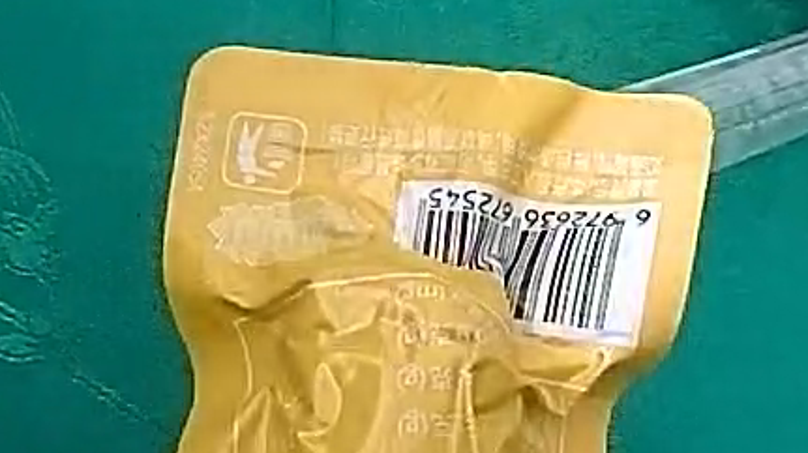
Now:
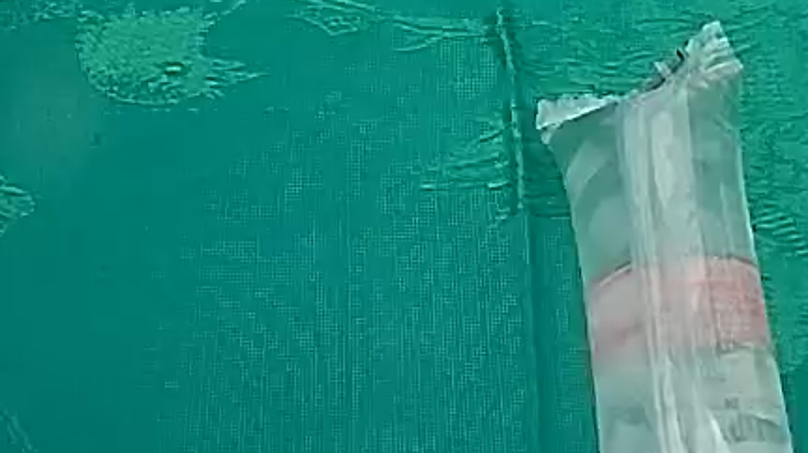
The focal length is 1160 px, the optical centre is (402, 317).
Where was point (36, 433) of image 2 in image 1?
out of view
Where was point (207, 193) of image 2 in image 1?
out of view
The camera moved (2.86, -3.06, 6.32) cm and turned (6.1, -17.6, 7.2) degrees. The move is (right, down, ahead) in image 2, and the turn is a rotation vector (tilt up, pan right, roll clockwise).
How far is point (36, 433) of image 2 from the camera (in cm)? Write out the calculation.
Same point in image 1: out of view, so can't triangulate
Depth by eye ≈ 13.0 cm
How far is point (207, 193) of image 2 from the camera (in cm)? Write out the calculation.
Same point in image 1: out of view, so can't triangulate
Depth by eye ≈ 15.0 cm
